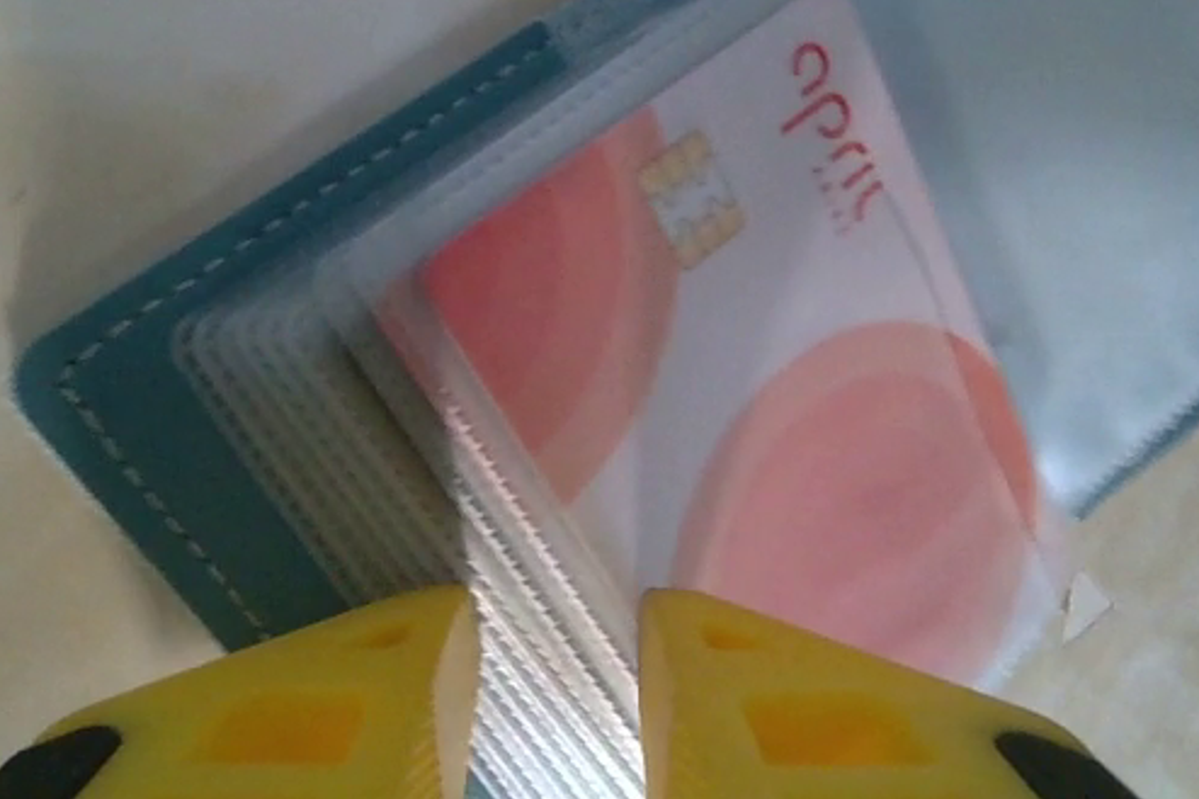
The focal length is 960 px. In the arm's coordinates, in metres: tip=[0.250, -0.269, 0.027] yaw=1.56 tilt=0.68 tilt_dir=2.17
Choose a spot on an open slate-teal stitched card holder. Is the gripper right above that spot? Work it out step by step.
Open slate-teal stitched card holder: pixel (149, 450)
Going straight down, the gripper lands at: (552, 635)
Offset right in the picture ≈ -0.035 m
Offset up in the picture ≈ 0.022 m
Picture right, in the arm's axes = (cos(yaw), sin(yaw)) = (cos(1.56), sin(1.56)) = (0.011, 1.000)
Picture up, in the arm's axes = (-sin(yaw), cos(yaw)) = (-1.000, 0.011)
Move = offset right × picture right + offset up × picture up = -0.035 × (0.011, 1.000) + 0.022 × (-1.000, 0.011) = (-0.022, -0.035) m
Goal = tip + move = (0.250, -0.269) + (-0.022, -0.035) = (0.228, -0.304) m
Length of the move = √((-0.022)² + (-0.035)²) = 0.041 m
Lined up (within 0.02 m)? 0.041 ≥ 0.02, so no
